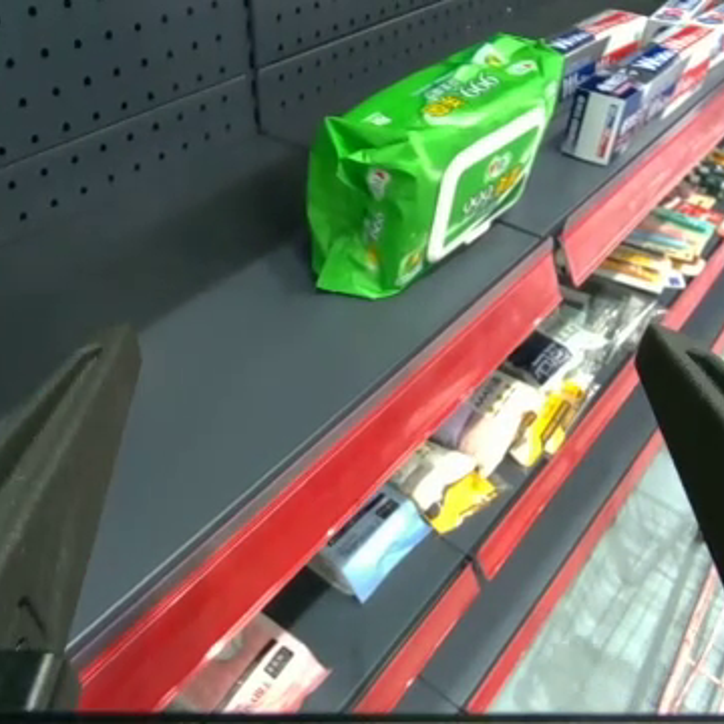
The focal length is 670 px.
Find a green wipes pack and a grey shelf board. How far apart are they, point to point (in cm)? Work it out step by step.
Green wipes pack: at (435, 171), depth ≈ 36.5 cm
Grey shelf board: at (204, 383), depth ≈ 36.2 cm
Offset across the image ≈ 17.2 cm
Depth offset = 36.5 - 36.2 = 0.3 cm
Distance = √(offset across the image² + depth offset²) = √(17.2² + 0.3²) = 17.2 cm
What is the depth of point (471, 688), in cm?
102.5
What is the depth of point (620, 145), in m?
0.544
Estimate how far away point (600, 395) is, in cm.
92.9
